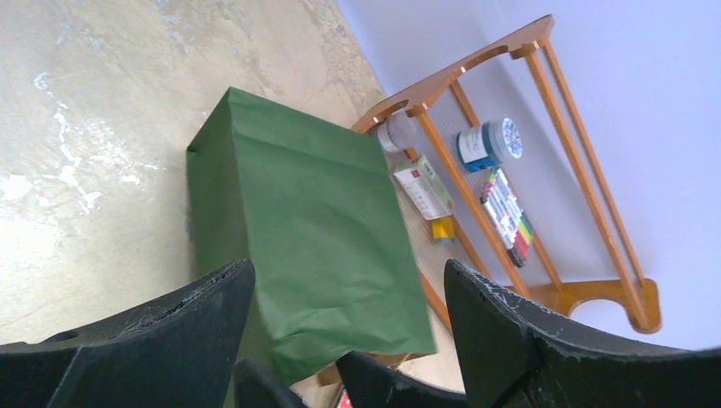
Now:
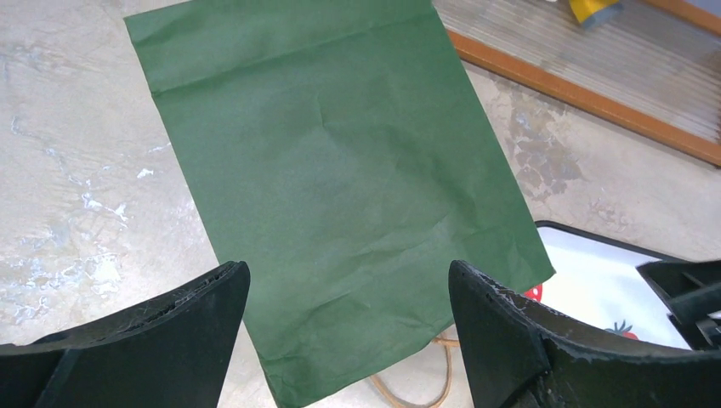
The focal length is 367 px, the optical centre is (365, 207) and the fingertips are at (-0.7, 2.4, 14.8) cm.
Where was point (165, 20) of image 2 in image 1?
[254, 101]
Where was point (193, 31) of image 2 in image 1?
[268, 115]
